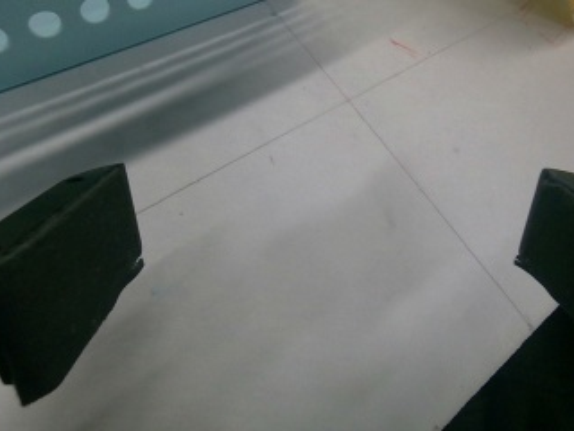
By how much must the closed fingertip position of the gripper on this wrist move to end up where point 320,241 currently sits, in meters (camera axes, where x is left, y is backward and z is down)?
(-0.002, -0.025, 0.013)

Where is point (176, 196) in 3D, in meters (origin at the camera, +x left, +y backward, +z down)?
(0.036, -0.131, -0.006)

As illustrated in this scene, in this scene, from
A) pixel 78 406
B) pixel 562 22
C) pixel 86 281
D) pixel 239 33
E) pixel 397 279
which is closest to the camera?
pixel 86 281

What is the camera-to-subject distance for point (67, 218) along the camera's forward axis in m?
0.065

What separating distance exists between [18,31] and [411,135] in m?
0.135

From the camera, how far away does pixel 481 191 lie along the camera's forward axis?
151mm

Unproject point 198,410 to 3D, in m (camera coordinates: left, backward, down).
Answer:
(0.025, -0.109, 0.054)

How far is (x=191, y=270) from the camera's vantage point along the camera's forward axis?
0.403 ft

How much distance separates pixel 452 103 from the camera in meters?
0.165

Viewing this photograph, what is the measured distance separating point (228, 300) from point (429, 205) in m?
0.081

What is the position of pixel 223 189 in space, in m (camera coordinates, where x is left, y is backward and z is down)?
(0.022, -0.134, -0.009)

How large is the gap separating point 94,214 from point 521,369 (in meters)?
0.136

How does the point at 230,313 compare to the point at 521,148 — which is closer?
the point at 230,313

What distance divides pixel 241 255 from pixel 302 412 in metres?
0.050

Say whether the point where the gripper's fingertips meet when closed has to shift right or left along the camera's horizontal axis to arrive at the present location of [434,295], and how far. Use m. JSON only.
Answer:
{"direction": "right", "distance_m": 0.042}

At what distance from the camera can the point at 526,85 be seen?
17.6cm

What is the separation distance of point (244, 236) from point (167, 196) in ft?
0.094

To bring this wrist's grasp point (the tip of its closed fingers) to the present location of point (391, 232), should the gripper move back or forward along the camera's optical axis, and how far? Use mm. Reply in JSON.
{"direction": "forward", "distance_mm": 31}

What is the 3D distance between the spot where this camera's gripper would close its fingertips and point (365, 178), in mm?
43

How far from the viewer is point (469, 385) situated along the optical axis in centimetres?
12.3

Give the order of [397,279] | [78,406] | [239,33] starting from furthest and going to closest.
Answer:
[239,33]
[397,279]
[78,406]

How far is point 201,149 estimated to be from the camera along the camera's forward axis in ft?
0.453

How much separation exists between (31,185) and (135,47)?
6.3 cm

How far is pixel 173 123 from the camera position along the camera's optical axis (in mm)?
140

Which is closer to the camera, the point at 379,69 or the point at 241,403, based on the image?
the point at 241,403

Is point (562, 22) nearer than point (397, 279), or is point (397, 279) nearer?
point (397, 279)

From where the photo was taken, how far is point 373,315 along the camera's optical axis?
126 millimetres
